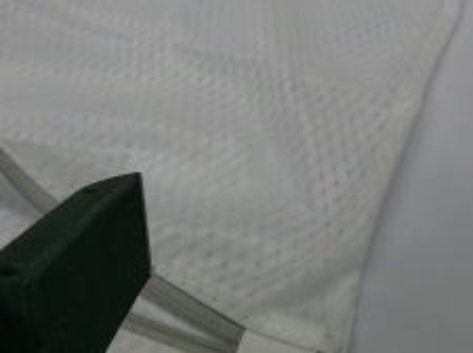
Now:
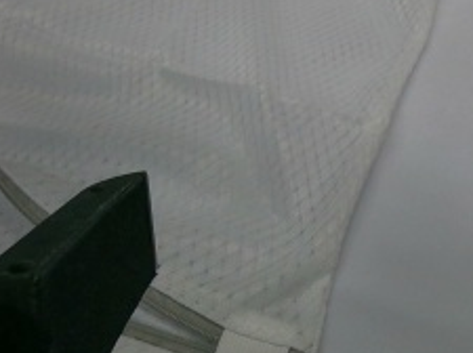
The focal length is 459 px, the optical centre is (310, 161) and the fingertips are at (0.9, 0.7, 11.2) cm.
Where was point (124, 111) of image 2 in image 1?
[134, 88]
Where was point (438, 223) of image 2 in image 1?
out of view
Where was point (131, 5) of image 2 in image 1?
out of view
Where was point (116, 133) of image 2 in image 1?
[126, 112]
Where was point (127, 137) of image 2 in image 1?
[137, 116]
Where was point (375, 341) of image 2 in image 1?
[409, 346]
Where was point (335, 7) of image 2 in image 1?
out of view
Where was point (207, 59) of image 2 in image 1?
[223, 34]
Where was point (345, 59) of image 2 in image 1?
[371, 37]
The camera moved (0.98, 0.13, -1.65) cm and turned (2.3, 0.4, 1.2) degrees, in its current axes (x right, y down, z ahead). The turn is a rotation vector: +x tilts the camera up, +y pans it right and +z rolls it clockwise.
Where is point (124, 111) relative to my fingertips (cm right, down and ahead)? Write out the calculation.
In image 1: (134, 88)
Lens distortion: small
Corrected for the turn = (134, 88) rotated by (-2.3, -0.4, -1.2) degrees = (130, 110)
Parallax in x = 130 - 124 = 6 px, too small to triangulate
Depth ≈ 24.0 cm
Right of the camera = (x - centre x) × depth / focal length = (124 - 310) × 24.0 / 459 = -9.7 cm
Down from the camera = (y - centre y) × depth / focal length = (111 - 161) × 24.0 / 459 = -2.6 cm
From the fingertips = (right, down, depth) - fingertips = (-9.7, -2.6, 24.0) - (0.9, 0.7, 11.2) = (-10.6, -3.3, 12.8) cm
Would the fingertips close on that exact spot? no
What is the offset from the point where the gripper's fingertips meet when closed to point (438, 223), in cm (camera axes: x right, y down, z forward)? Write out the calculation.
In image 1: out of view, so can't triangulate
Depth ≈ 20.1 cm
Right of the camera = (x - centre x) × depth / focal length = (438 - 310) × 20.1 / 459 = 5.6 cm
Down from the camera = (y - centre y) × depth / focal length = (223 - 161) × 20.1 / 459 = 2.7 cm
From the fingertips = (right, down, depth) - fingertips = (5.6, 2.7, 20.1) - (0.9, 0.7, 11.2) = (4.7, 2.0, 8.9) cm
Would the fingertips close on that exact spot? no
